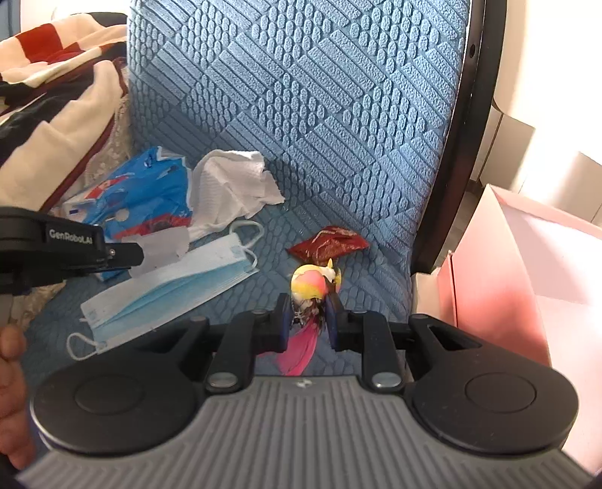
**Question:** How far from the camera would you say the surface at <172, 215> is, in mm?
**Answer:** Roughly 284mm

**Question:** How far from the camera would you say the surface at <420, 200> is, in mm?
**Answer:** Roughly 248mm

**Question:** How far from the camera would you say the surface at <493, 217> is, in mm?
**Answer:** Roughly 180mm

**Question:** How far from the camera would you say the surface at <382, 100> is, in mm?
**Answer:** Roughly 213mm

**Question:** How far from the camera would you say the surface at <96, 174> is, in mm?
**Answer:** Roughly 248mm

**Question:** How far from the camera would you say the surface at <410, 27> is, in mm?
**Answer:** Roughly 167mm

